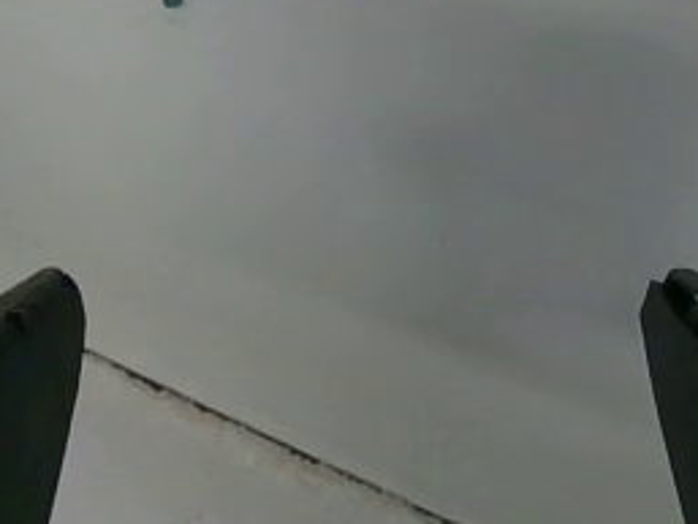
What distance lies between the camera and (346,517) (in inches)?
12.54

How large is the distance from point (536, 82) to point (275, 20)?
71 millimetres

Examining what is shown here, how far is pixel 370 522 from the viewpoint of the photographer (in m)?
0.32

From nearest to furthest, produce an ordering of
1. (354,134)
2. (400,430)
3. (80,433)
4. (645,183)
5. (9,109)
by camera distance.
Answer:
(645,183), (354,134), (400,430), (9,109), (80,433)

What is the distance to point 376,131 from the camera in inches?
10.70

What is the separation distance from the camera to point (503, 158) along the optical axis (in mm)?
258

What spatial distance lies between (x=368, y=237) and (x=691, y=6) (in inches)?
4.08

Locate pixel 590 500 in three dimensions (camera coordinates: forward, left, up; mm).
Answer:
(283, -62, -61)

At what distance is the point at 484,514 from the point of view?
30.1 cm

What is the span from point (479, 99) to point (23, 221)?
0.537 feet

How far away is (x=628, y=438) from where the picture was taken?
0.27m

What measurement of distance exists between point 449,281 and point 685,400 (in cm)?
14.6

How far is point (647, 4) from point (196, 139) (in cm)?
13.1

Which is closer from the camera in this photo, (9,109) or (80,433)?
(9,109)

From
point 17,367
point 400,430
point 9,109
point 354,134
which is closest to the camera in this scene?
point 17,367

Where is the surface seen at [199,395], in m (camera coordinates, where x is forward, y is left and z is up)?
(0.335, 0.045, -0.040)

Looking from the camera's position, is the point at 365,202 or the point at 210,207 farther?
the point at 210,207

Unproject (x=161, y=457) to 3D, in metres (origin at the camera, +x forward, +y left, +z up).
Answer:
(0.345, 0.058, -0.060)

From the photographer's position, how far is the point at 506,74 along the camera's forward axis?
250mm

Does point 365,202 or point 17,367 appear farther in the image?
point 365,202

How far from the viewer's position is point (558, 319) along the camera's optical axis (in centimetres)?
26.8

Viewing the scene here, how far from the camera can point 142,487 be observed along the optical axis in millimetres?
353

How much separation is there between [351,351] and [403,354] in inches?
0.63
